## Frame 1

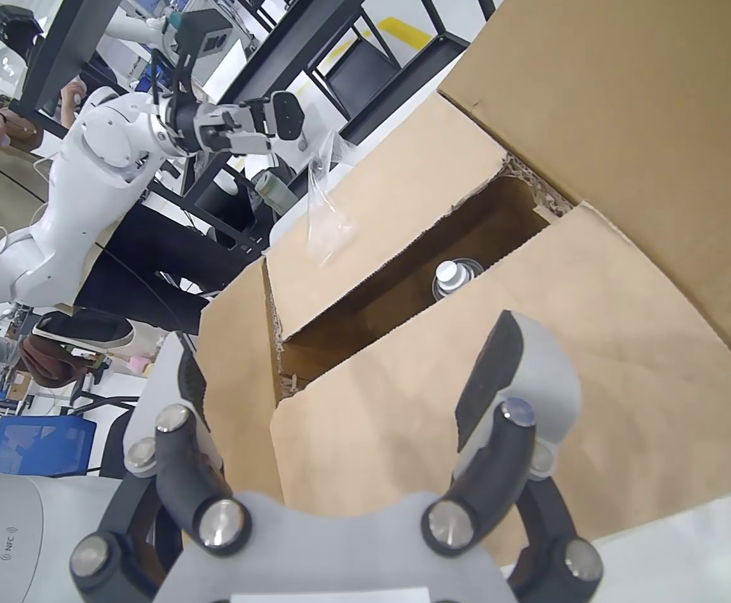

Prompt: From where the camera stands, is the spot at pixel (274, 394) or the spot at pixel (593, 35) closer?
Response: the spot at pixel (593, 35)

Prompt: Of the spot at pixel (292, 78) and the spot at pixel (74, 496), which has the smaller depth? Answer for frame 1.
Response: the spot at pixel (74, 496)

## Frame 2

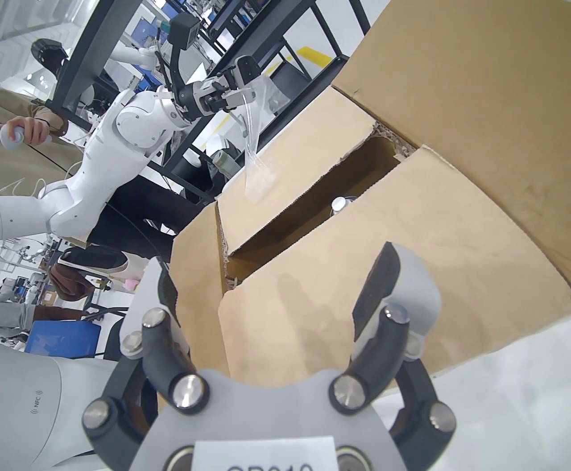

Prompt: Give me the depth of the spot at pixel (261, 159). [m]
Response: about 0.309 m

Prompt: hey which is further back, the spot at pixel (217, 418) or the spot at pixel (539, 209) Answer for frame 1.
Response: the spot at pixel (217, 418)

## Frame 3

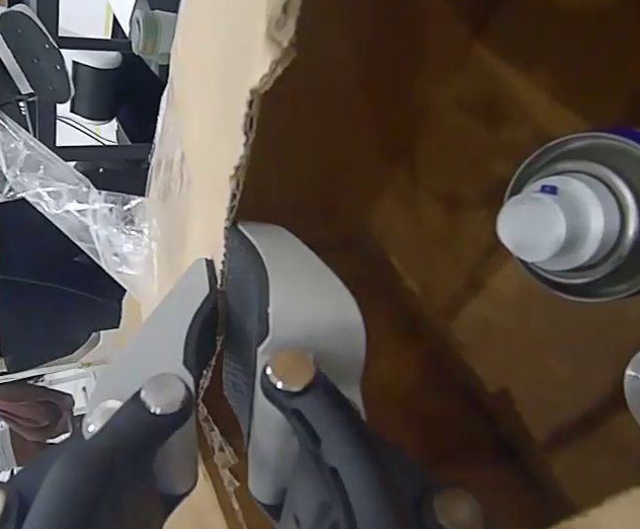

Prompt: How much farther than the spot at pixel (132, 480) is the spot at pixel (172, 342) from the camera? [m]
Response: about 0.021 m

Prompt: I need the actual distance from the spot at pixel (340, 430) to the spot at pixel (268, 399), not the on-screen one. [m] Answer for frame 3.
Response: about 0.013 m

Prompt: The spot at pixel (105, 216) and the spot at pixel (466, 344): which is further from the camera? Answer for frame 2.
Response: the spot at pixel (105, 216)

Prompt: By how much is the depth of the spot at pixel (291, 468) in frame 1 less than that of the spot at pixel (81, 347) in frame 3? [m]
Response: 0.635 m

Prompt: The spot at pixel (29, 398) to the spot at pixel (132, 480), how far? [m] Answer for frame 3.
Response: about 1.229 m

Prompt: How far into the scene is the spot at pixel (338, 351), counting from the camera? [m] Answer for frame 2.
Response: about 0.142 m

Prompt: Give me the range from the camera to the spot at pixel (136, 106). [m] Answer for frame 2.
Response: about 0.380 m

